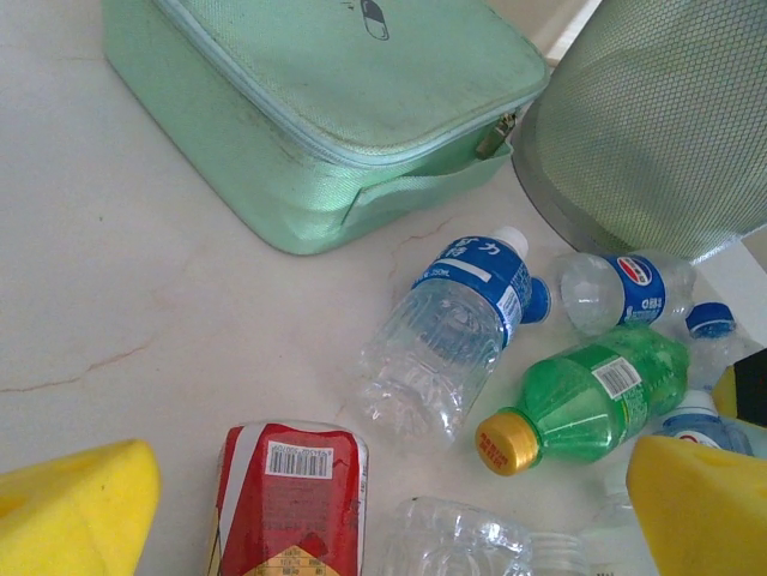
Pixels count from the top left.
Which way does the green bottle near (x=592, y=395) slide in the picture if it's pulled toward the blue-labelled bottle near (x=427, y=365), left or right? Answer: left
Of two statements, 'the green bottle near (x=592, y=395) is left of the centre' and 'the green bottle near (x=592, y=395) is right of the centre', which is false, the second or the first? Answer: the first
